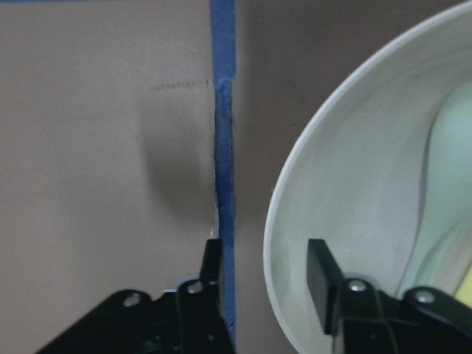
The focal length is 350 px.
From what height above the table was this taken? 15.4 cm
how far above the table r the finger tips 1.9 cm
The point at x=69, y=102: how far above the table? 0.0 cm
